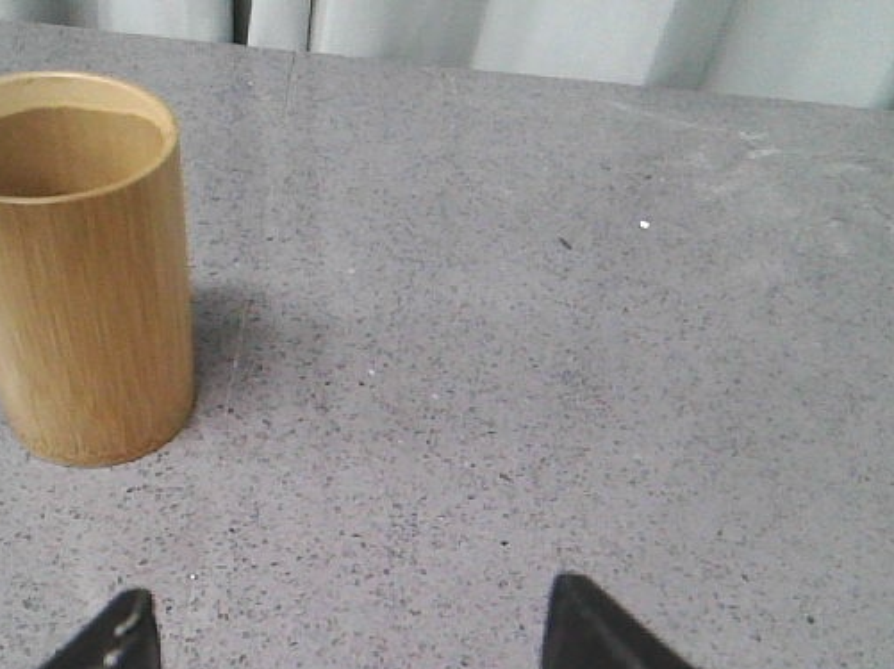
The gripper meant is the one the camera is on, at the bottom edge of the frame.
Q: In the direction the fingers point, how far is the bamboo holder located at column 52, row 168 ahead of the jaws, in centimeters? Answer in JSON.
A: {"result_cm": 24.0}
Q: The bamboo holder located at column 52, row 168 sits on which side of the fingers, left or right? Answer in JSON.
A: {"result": "left"}
